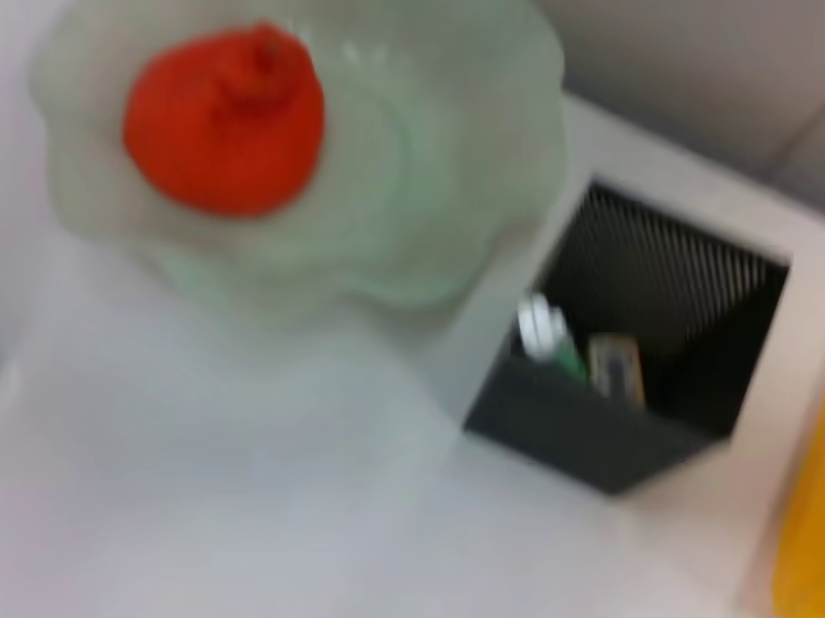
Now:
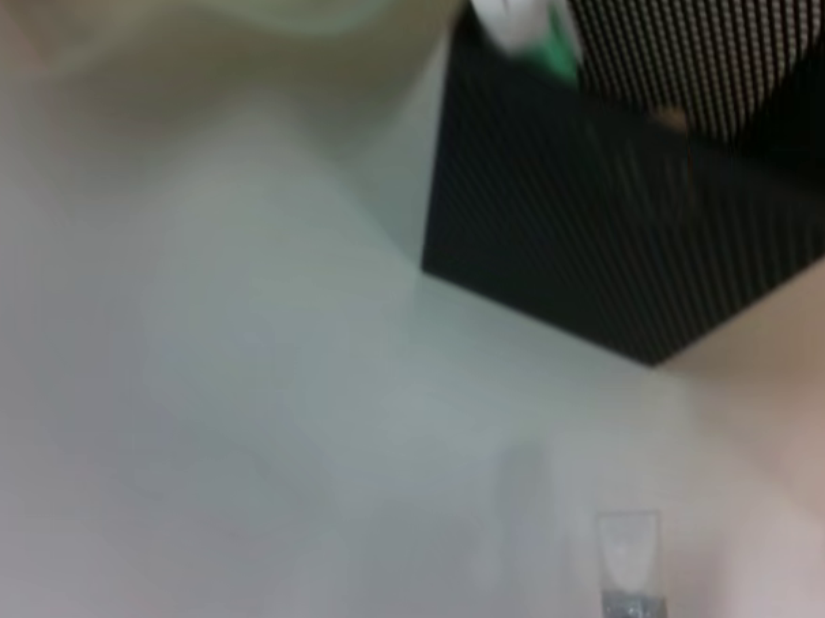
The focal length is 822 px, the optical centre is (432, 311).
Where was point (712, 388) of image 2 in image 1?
[652, 520]
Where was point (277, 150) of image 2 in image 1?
[368, 344]
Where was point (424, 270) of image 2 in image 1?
[465, 429]
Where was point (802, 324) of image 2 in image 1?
[712, 478]
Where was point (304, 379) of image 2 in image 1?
[383, 502]
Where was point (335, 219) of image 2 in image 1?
[405, 393]
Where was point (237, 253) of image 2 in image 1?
[340, 414]
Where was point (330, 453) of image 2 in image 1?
[399, 554]
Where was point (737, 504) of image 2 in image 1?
[666, 600]
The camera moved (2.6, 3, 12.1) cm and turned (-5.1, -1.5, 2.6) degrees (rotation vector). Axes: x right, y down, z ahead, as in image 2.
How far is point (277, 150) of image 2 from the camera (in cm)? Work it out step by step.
In image 1: (368, 344)
Lens distortion: small
With the camera's turn undone = (368, 344) rotated by (5.1, 1.5, -2.6) degrees = (390, 273)
Disparity in y = 273 − 150 = 123 px
Pixels from centre = 273 − 311 = -38 px
Depth = (focal length × move down − pixels from centre × move ahead) ÷ disparity = (822 × 3 − (-38) × 12.1) ÷ 123 = (2466 − (-459.8)) ÷ 123 = 2925.8 ÷ 123 = 23.8 cm
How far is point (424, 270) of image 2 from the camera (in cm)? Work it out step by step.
In image 1: (465, 429)
Lens distortion: small
With the camera's turn undone = (465, 429) rotated by (5.1, 1.5, -2.6) degrees = (490, 353)
Disparity in y = 353 − 270 = 83 px
Pixels from centre = 353 − 311 = 42 px
Depth = (focal length × move down − pixels from centre × move ahead) ÷ disparity = (822 × 3 − 42 × 12.1) ÷ 83 = (2466 − 508.2) ÷ 83 = 1957.8 ÷ 83 = 23.6 cm
